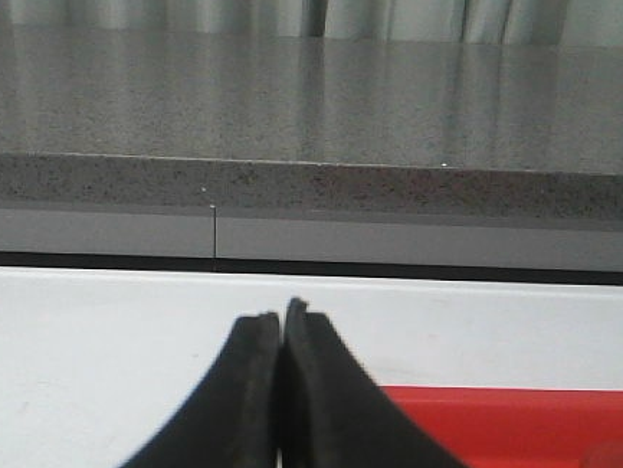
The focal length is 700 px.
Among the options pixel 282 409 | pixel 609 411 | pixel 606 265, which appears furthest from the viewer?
pixel 606 265

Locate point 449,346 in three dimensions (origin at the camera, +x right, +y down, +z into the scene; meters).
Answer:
(0.094, 0.076, 0.493)

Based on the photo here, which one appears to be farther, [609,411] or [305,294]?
[305,294]

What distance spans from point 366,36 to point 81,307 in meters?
0.756

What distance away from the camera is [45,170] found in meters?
0.528

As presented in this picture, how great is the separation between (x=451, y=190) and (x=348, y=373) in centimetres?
45.9

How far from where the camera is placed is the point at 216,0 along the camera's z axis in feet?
3.498

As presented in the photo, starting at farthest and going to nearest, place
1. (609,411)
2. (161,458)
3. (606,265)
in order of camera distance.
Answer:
(606,265) → (609,411) → (161,458)

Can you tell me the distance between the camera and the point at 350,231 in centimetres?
56.6

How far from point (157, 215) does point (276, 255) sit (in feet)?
0.333

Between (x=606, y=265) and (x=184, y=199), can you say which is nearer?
(x=184, y=199)

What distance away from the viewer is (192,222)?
0.558 m

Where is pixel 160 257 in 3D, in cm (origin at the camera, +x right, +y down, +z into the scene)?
(-12.4, 1.9, 57.5)

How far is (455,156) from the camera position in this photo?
56.0 cm

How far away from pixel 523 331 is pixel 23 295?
0.364 metres

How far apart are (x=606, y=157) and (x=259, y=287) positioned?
29.3 cm

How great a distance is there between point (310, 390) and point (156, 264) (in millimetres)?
500

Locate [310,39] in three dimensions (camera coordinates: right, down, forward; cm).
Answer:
(-0.2, -30.0, 107.6)

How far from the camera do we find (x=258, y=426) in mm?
86

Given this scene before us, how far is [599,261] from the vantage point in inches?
22.91

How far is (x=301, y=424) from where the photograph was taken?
0.312 feet

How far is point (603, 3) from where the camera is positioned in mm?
1118
